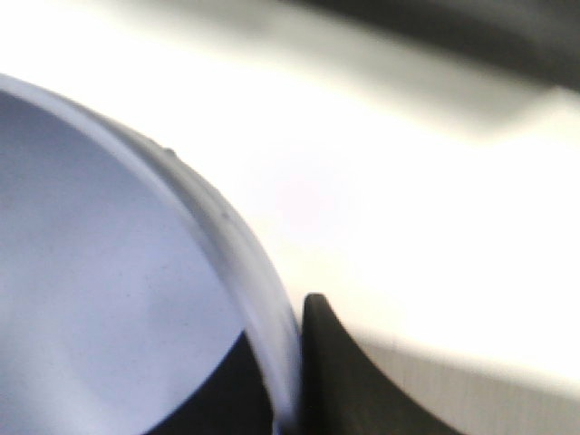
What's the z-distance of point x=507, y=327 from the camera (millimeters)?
434 millimeters
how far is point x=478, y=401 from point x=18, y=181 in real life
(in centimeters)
43.2 centimeters
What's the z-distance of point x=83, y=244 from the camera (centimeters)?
15.1 centimeters
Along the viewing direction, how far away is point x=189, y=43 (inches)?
10.4 inches
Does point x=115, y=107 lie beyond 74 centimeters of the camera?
no
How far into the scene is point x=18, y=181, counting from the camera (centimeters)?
14.1 centimeters
